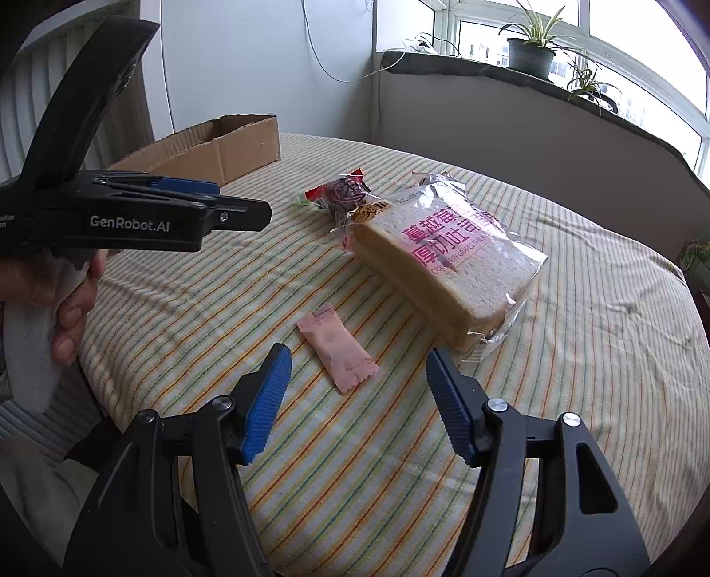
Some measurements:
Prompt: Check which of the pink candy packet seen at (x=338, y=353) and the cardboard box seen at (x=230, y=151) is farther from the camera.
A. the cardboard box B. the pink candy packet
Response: A

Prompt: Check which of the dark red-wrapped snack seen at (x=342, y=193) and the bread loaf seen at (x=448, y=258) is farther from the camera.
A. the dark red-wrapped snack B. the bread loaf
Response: A

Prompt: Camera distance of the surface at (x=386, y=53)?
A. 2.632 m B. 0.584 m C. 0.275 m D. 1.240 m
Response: B

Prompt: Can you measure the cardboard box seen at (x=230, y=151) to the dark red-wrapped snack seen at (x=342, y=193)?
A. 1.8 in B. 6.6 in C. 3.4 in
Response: B

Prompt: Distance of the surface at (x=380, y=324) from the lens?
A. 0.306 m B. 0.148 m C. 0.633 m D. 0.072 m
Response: B

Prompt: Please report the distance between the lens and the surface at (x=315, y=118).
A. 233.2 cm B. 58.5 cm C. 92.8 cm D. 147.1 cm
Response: B

